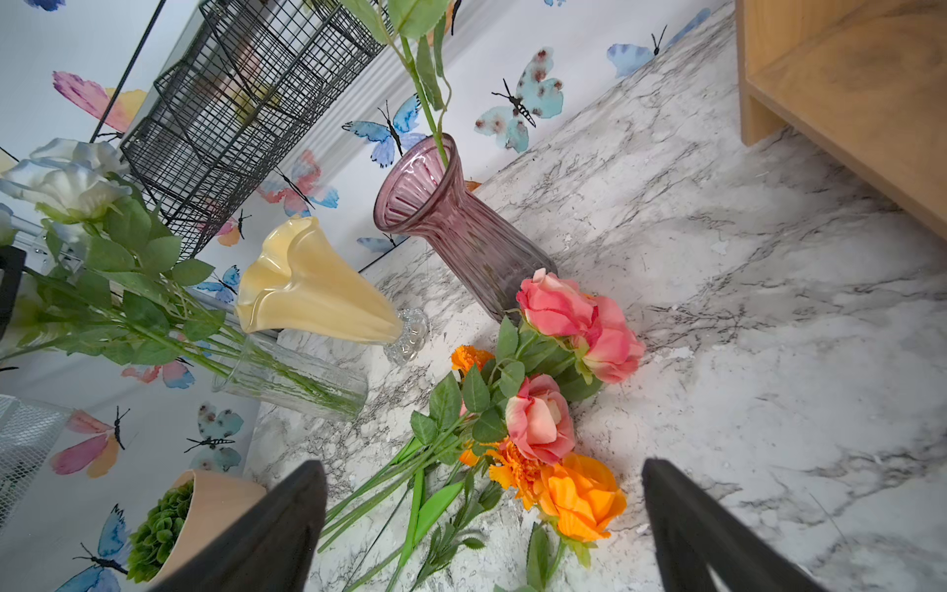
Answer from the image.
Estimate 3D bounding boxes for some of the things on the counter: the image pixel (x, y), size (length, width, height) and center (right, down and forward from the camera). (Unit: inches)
orange artificial flower: [584, 496], [2.2, 2.1, 2.2], [3.7, 6.1, 10.9] in
pink artificial rose: [539, 423], [2.6, 1.7, 3.1], [2.7, 4.3, 12.2] in
pink artificial rose: [614, 352], [2.7, 1.8, 2.2], [5.3, 1.7, 12.4] in
orange artificial flower: [514, 469], [2.0, 1.5, 2.4], [1.9, 6.1, 12.3] in

